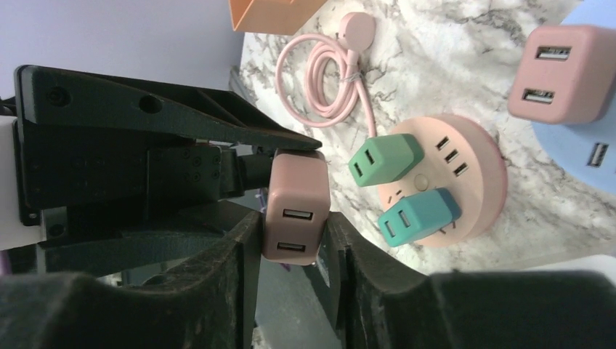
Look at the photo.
Against the plug as a reference, what is the depth of the green adapter at (385, 160) relative to the camera? Answer farther or closer.
farther
On screen, must the green adapter at (385, 160) move down or up to reach the teal adapter at (418, 214)?
down
Is the plug too wide for the jaws at an opening of 2 in?
no
Pretend the robot grabs the teal adapter at (418, 214) and brings it to the plug. Does the gripper carry it left or right in the frame?
left
Would getting the plug to the teal adapter at (418, 214) involve moving it closer to the camera or farther from the camera?
farther
